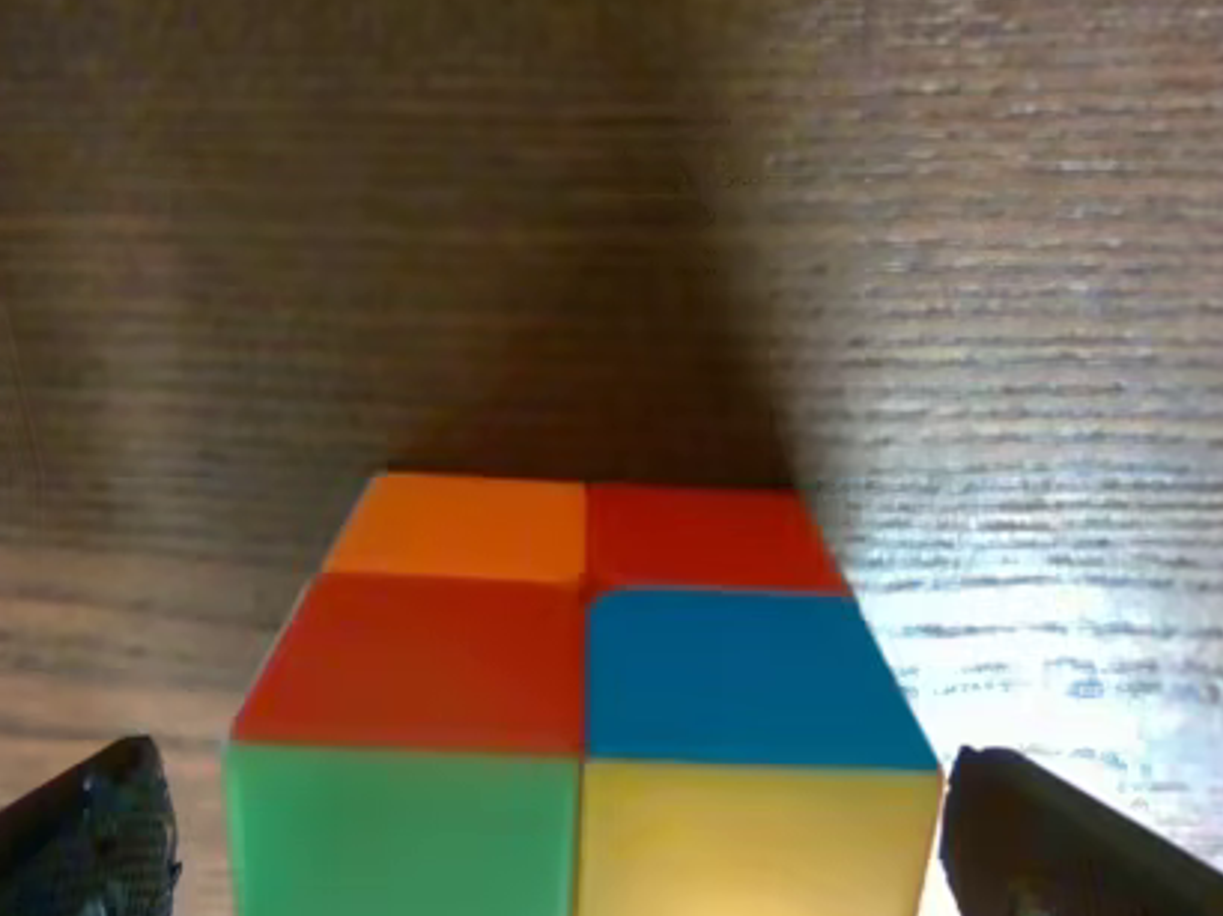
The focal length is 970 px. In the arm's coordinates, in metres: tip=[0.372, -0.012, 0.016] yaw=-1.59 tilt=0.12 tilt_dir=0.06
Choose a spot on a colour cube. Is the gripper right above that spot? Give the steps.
Colour cube: pixel (589, 780)
Going straight down, the gripper lands at: (572, 649)
Gap right in the picture: about 0.003 m
Gap up in the picture: about 0.020 m, after correcting for the viewing angle (in raw pixels, the point is below the landing spot)
Picture right, in the arm's axes = (cos(yaw), sin(yaw)) = (cos(-1.59), sin(-1.59)) = (-0.019, -1.000)
Picture up, in the arm's axes = (-sin(yaw), cos(yaw)) = (1.000, -0.019)
Move = gap right * picture right + gap up * picture up = 0.003 * (-0.019, -1.000) + 0.020 * (1.000, -0.019) = (0.020, -0.003) m
Target = tip + move = (0.372, -0.012) + (0.020, -0.003) = (0.392, -0.015) m
Length of the move = sqrt(0.020^2 + (-0.003)^2) = 0.02022 m
Lined up (within 0.02 m)? 0.02022 >= 0.02, so no
